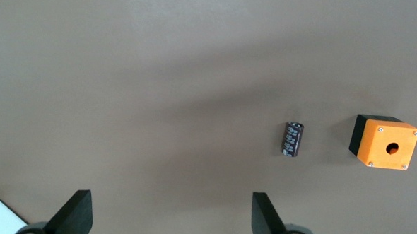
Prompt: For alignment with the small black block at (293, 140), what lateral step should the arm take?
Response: 202 mm to the right.

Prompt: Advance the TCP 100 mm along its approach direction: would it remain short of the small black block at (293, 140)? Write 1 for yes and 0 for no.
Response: 1

